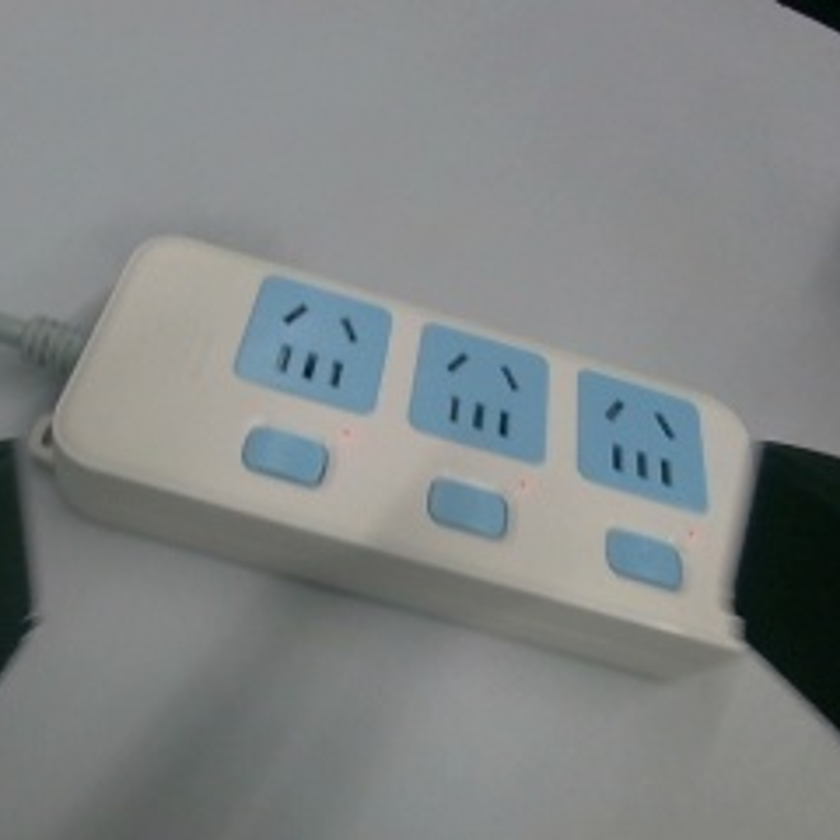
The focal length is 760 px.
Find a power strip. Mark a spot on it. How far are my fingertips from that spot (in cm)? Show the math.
Where the fingertips would meet: at (376, 470), depth ≈ 11.4 cm
Power strip: at (299, 428), depth ≈ 17.3 cm
Ahead = object depth - fingertip depth = 17.3 - 11.4 = 5.9 cm
Right of the fingertips ≈ -1.2 cm
Down from the fingertips ≈ -0.6 cm
Distance = √(ahead² + right² + down²) = √(5.9² + (-1.2)² + (-0.6)²) = 6.1 cm
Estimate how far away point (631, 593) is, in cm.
16.6
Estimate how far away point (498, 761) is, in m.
0.170
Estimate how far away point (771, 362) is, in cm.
25.9
